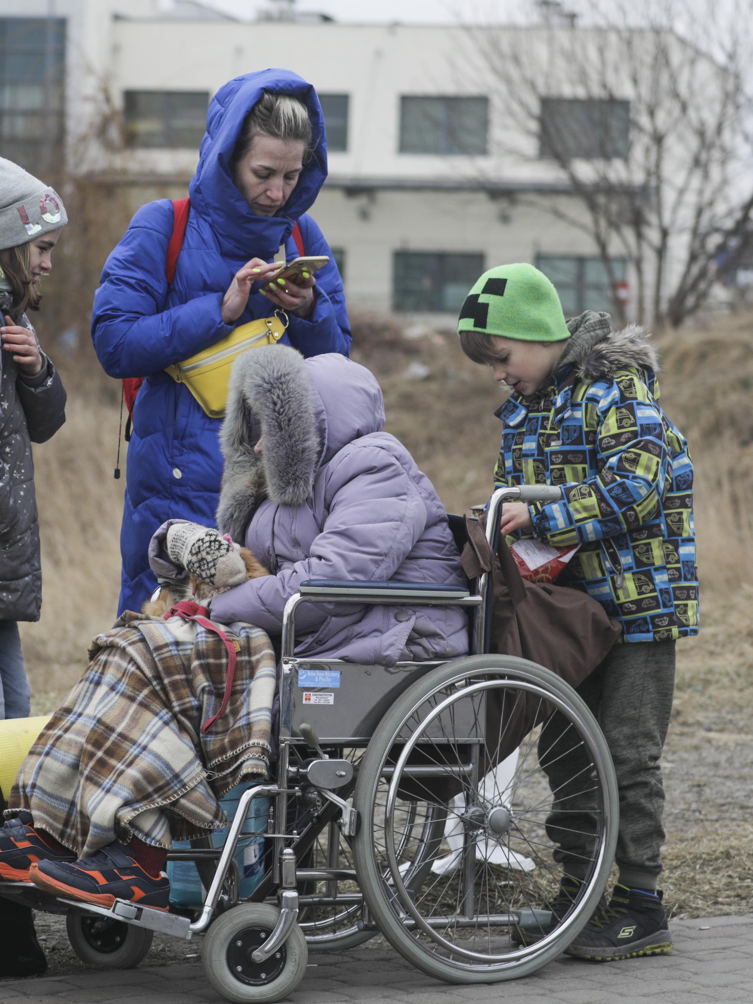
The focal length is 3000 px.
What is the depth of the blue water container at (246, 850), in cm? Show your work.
Edges: (242, 782), (242, 899)
True size ≈ 28.4 cm
Apparent size = 899 − 782 = 117 px
Distance = focal length × true size ÷ apparent size = 3000 × 28.4 ÷ 117 = 728.2 cm
